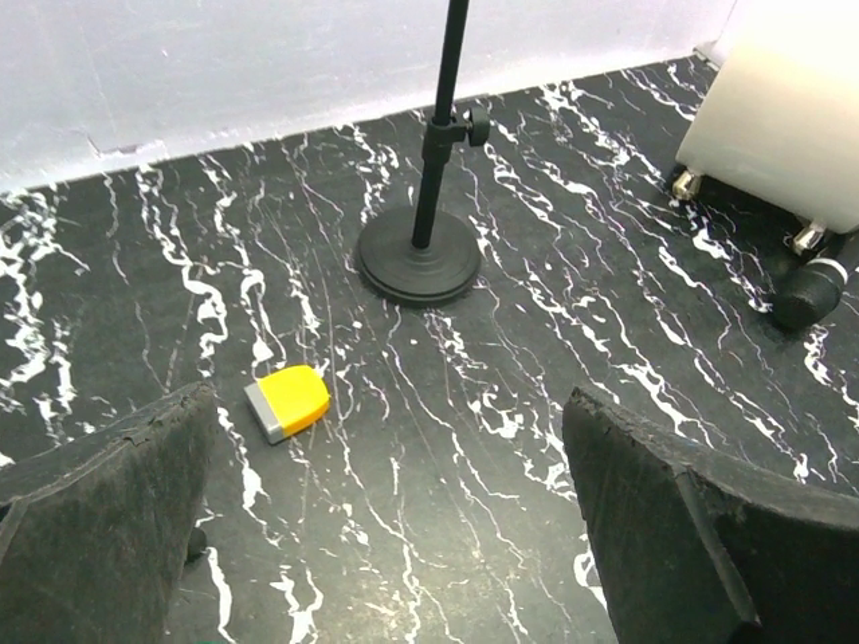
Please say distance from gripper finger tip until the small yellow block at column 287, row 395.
about 10.9in

